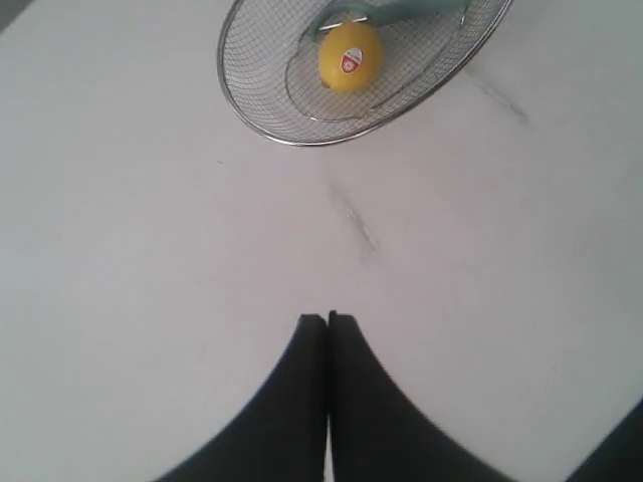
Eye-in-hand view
(1) Give me the width of the lemon, please. (in m) Digits only.
Solution: 0.059
(2) Distance between the pale blue-grey handle seen at (380, 15) and the lemon seen at (352, 50) please
(in m) Digits only.
Solution: 0.074
